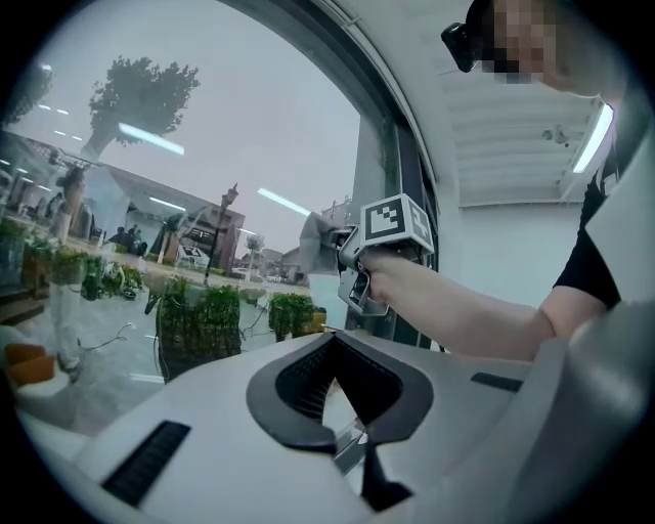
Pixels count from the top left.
Which is closest to the camera between the surface at x=401, y=326 and the surface at x=437, y=201? Return JSON.
Answer: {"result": "surface at x=401, y=326"}
Say the depth of the surface at x=442, y=269. In cm, please. Return JSON.
Answer: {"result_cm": 137.3}
Say which is nearer to the lens: the surface at x=424, y=135 or the surface at x=434, y=158. Return JSON.
Answer: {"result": "surface at x=424, y=135"}
Distance of the surface at x=383, y=324 from the lens? In cm, please. Return JSON.
Answer: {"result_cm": 72.8}
